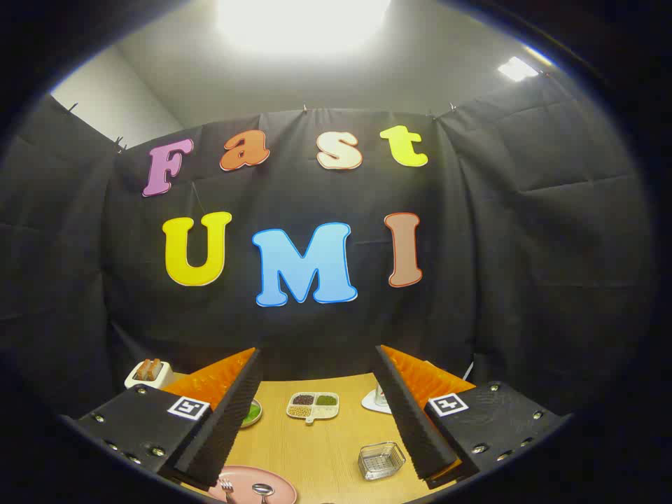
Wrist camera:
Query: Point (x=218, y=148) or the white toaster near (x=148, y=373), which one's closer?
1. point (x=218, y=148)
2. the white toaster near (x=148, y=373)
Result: 2
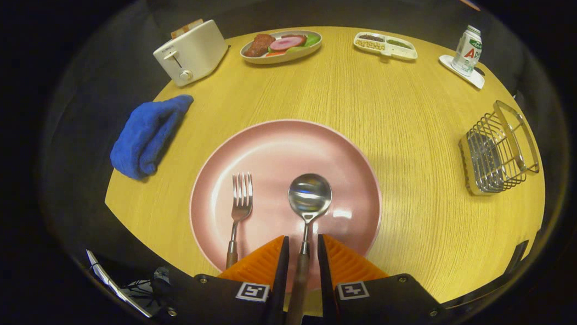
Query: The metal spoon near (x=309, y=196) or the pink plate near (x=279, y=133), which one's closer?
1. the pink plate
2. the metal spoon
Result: 2
